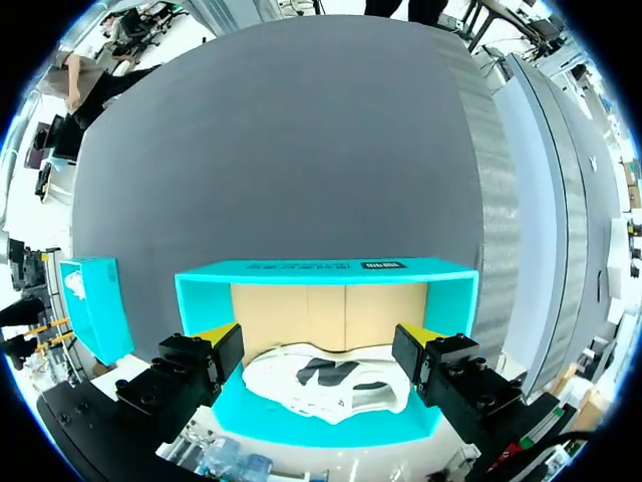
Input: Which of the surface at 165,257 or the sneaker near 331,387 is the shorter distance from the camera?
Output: sneaker near 331,387
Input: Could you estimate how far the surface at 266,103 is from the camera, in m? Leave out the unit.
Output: 0.341
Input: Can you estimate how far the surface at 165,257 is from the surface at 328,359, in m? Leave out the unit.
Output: 0.398
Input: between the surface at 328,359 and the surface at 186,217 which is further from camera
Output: surface at 186,217
